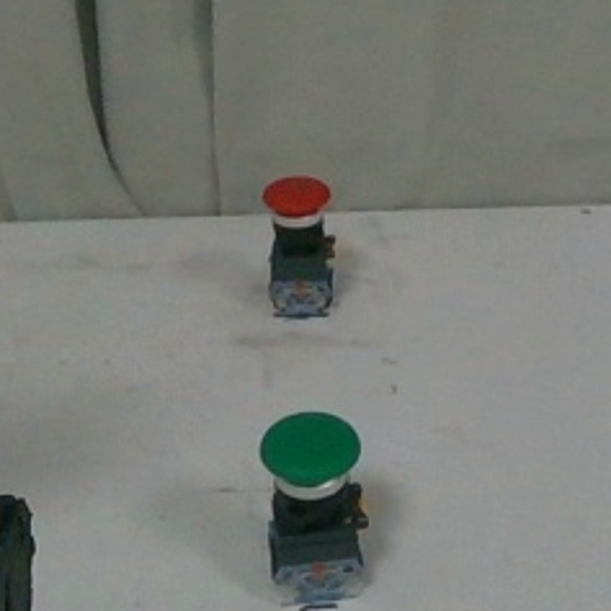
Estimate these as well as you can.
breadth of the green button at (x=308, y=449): 38 millimeters.
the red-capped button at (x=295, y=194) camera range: 584 millimeters.
